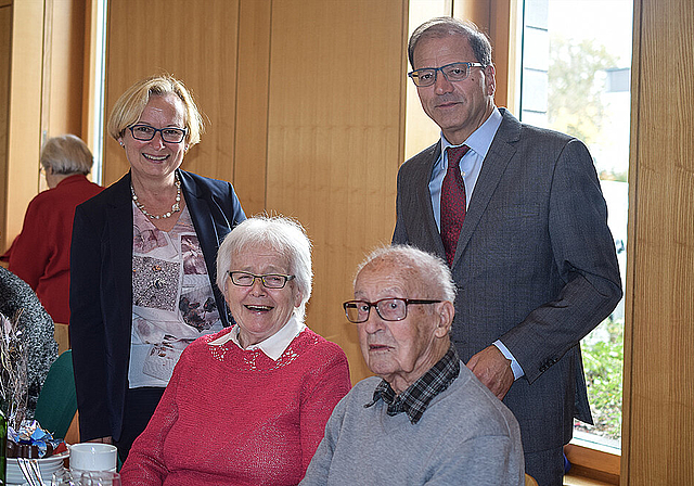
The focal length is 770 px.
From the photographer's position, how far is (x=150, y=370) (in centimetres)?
244

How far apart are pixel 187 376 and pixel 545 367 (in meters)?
0.99

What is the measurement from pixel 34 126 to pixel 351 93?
3250mm

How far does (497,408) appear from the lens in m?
1.52

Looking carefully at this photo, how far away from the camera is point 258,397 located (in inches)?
80.4

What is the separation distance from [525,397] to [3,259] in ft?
13.9

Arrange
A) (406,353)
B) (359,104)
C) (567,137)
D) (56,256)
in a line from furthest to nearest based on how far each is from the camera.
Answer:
(56,256), (359,104), (567,137), (406,353)

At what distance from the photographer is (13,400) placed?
179 centimetres

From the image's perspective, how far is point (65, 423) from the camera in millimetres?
2605

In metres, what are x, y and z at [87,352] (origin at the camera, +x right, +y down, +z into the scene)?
(-0.82, 0.35, 2.44)

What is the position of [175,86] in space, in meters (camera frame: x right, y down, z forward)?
(-0.58, -0.53, 2.58)

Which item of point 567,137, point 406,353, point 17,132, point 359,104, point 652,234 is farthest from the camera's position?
point 17,132

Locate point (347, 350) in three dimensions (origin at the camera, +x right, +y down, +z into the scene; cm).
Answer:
(0, 50, 358)

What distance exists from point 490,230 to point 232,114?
8.41 ft

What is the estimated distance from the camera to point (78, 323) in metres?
2.44

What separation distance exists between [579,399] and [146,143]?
153 centimetres

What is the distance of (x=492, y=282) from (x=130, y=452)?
1081mm

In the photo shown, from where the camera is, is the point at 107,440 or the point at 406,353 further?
the point at 107,440

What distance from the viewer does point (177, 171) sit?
8.73ft

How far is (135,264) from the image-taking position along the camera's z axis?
2.47m

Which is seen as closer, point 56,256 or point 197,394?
point 197,394

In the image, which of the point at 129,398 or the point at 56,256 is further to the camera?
the point at 56,256

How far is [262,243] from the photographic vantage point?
2.19 metres
